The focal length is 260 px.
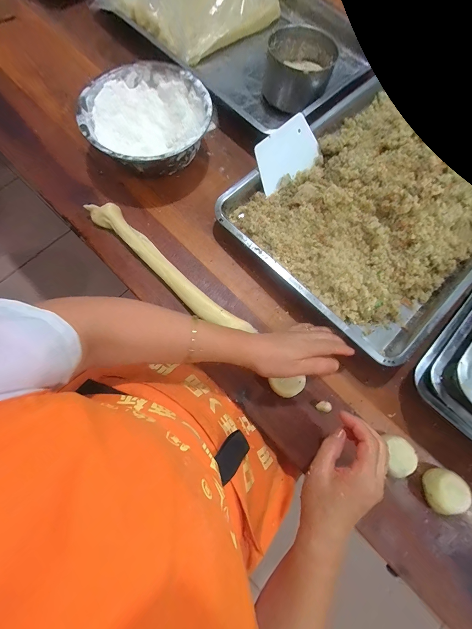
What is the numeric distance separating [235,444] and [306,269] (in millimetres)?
293

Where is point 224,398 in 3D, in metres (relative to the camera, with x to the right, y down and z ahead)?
(-0.017, 0.129, 0.406)

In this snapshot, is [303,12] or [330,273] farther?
[303,12]

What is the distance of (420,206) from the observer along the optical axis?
41.4 centimetres

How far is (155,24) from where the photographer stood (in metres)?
0.596

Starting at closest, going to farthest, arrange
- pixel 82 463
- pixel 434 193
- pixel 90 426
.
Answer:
pixel 82 463 < pixel 90 426 < pixel 434 193

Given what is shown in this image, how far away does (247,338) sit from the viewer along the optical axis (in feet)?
1.147

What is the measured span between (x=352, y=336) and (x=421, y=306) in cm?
16.0

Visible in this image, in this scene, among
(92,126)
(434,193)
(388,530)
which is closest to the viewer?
(388,530)

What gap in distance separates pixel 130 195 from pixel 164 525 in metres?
0.522

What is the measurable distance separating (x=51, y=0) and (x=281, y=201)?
780 mm

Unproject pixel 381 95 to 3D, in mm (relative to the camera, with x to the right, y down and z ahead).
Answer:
(305, -460, 553)

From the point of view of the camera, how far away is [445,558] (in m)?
0.358

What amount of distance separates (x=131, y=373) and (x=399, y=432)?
1.328 ft

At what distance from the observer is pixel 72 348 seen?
243 millimetres

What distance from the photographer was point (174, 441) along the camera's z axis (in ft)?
0.782

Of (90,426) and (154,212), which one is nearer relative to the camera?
(90,426)

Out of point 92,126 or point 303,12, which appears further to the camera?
point 303,12

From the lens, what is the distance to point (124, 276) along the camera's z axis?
0.442m

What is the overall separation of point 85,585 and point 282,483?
352mm

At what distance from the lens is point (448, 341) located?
36.9 cm

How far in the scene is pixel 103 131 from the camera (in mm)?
479

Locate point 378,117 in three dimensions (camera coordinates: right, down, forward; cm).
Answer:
(28.0, -38.5, 51.5)
